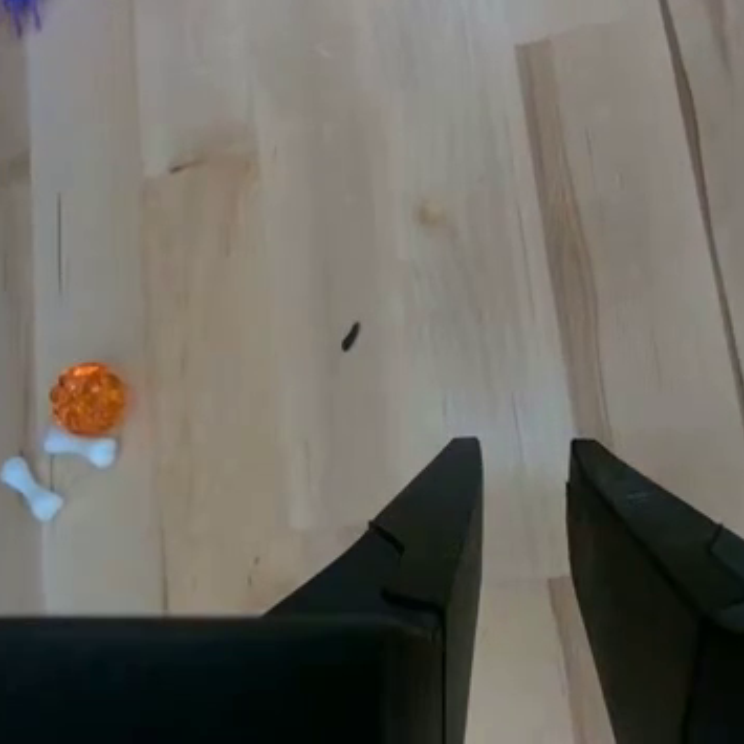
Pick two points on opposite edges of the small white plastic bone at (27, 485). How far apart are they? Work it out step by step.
Real size ≈ 2.5 cm
Edges: (4, 462), (56, 514)
Size in the image = √((56 - 4)² + (514 - 462)²) = 74 px
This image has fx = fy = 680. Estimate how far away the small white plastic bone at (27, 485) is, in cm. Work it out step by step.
Depth = focal length × real size / size in the image = 680 × 2.5 / 74 = 23.0 cm
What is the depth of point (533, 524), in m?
0.19
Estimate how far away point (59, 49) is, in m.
0.25
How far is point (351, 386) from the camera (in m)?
0.20
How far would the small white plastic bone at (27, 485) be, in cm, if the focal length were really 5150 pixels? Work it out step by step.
Depth = focal length × real size / size in the image = 5150 × 2.5 / 74 = 174.0 cm
